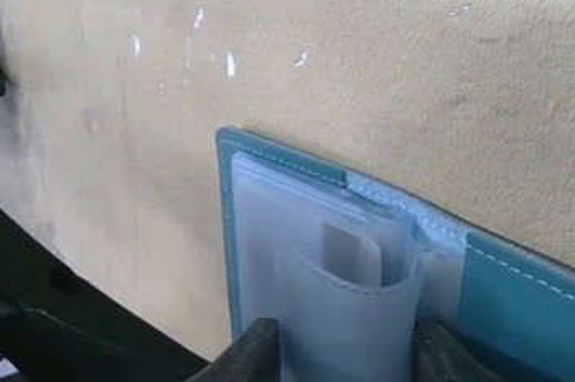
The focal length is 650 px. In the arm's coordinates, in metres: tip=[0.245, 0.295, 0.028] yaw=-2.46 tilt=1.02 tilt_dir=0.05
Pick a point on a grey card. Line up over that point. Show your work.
Grey card: pixel (350, 252)
Going straight down, the gripper lands at: (345, 329)
Offset right in the image ≈ -0.005 m
Offset up in the image ≈ 0.016 m
Image right, in the arm's axes = (cos(yaw), sin(yaw)) = (cos(-2.46), sin(-2.46)) = (-0.777, -0.630)
Image up, in the arm's axes = (-sin(yaw), cos(yaw)) = (0.630, -0.777)
Move = offset right · image right + offset up · image up = -0.005 · (-0.777, -0.630) + 0.016 · (0.630, -0.777) = (0.014, -0.009) m
New position = tip + move = (0.245, 0.295) + (0.014, -0.009) = (0.259, 0.286) m
Length of the move = √(0.014² + (-0.009)²) = 0.017 m
Lined up before moving (within 0.02 m)? 0.017 < 0.02, so yes
